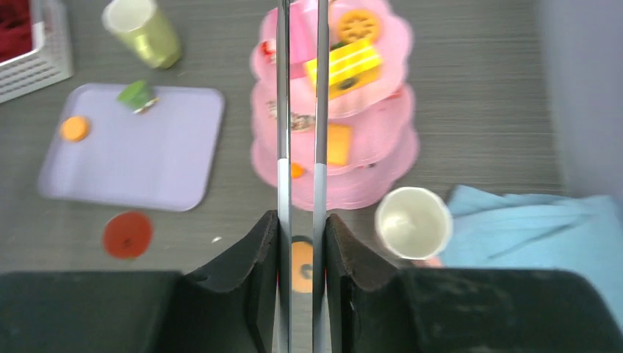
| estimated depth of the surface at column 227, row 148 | 21.1 in |
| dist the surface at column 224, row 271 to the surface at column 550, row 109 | 23.2 in |
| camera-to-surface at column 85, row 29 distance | 25.6 in |
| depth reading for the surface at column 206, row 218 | 20.0 in |
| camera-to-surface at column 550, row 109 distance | 19.3 in |
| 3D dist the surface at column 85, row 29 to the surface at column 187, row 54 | 9.7 in |
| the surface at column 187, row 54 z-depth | 23.7 in |
